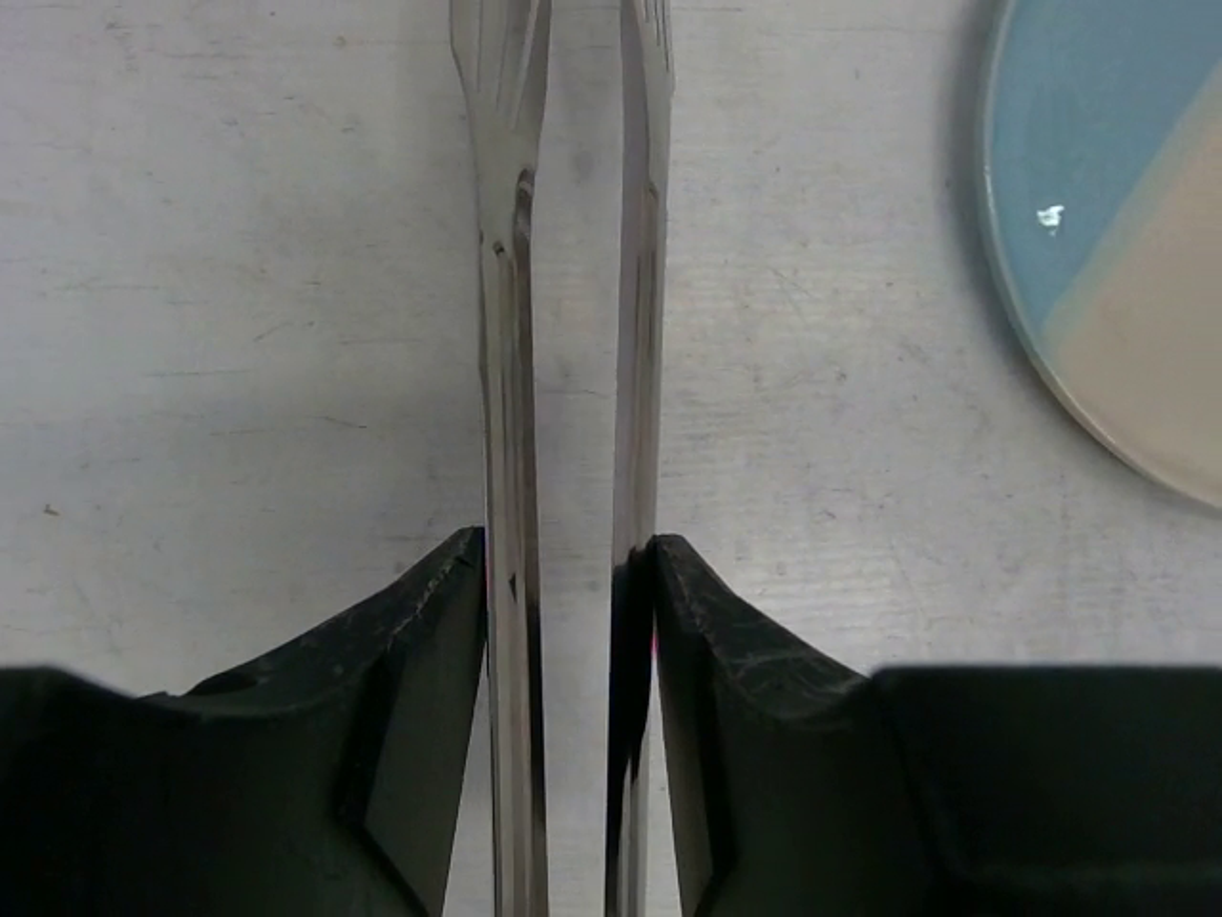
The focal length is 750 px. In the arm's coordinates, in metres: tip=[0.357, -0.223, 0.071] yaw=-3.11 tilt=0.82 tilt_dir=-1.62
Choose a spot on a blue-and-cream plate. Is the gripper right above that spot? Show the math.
Blue-and-cream plate: pixel (1100, 125)
Where the gripper would land: (562, 511)
Error right in the image ≈ 0.141 m
Error up in the image ≈ 0.103 m
Image right, in the arm's axes = (cos(yaw), sin(yaw)) = (cos(-3.11), sin(-3.11)) = (-1.000, -0.032)
Image up, in the arm's axes = (-sin(yaw), cos(yaw)) = (0.032, -1.000)
Move = error right × image right + error up × image up = 0.141 × (-1.000, -0.032) + 0.103 × (0.032, -1.000) = (-0.138, -0.108) m
Target = tip + move = (0.357, -0.223) + (-0.138, -0.108) = (0.219, -0.331) m
Distance to move = √((-0.138)² + (-0.108)²) = 0.175 m
Lined up (within 0.02 m)? 0.175 ≥ 0.02, so no
